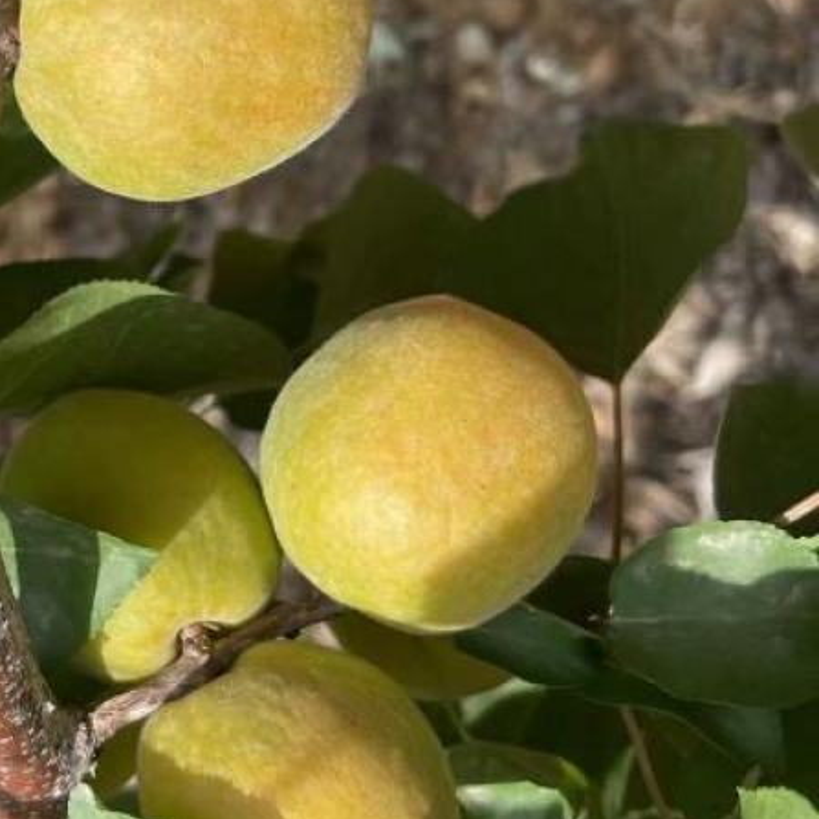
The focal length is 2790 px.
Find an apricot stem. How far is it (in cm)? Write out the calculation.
Position in the image: (202, 664)
Edges: (90, 728), (327, 598)
Size in pixels = √((327 - 90)² + (728 - 598)²) = 270 px
Physical size ≈ 3.5 cm
Depth = focal length · physical size / size in pixels = 2790 · 3.5 / 270 = 36.2 cm
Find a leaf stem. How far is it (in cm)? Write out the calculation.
Position in the image: (616, 471)
Edges: (616, 561), (618, 382)
Size in pixels = √((618 - 616)² + (561 - 382)²) = 179 px
Physical size ≈ 2.7 cm
Depth = focal length · physical size / size in pixels = 2790 · 2.7 / 179 = 42.1 cm
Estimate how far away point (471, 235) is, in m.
0.43
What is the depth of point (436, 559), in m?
0.35
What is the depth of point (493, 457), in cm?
35.0
